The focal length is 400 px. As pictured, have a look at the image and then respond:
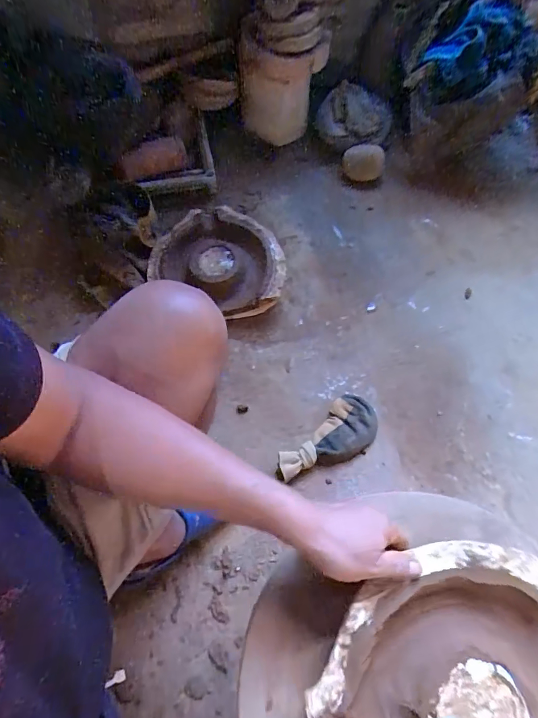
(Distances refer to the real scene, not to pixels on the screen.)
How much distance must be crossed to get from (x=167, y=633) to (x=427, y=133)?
1234mm

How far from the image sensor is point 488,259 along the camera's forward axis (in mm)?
953

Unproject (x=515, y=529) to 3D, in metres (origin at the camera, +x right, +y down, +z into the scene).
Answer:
(0.297, 0.205, 0.479)

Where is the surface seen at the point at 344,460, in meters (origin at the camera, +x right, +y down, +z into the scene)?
(0.147, 0.198, 0.775)

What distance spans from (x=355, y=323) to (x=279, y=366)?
20.3 centimetres

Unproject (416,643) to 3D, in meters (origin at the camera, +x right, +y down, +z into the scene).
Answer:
(0.150, 0.290, 0.406)

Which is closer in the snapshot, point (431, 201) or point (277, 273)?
point (277, 273)

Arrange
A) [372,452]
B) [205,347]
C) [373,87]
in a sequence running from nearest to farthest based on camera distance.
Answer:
[205,347] < [372,452] < [373,87]

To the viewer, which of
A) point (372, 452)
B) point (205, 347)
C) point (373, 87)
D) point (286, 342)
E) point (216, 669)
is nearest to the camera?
point (205, 347)

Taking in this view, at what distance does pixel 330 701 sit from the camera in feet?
1.22

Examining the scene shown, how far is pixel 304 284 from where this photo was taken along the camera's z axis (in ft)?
3.13

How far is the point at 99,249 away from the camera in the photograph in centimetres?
84.2

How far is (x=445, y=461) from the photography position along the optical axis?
0.77 metres

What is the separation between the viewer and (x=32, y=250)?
797 millimetres

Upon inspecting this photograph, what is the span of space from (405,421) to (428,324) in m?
0.24

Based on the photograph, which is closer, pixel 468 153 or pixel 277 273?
pixel 277 273

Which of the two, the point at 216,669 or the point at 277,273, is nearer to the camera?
the point at 216,669

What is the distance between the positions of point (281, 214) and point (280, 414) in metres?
0.55

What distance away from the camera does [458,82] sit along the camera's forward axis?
90.7 centimetres

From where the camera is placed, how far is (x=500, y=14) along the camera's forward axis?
0.91 metres

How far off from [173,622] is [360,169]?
43.32 inches

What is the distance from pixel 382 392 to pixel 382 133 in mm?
682

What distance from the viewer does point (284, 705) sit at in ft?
1.33
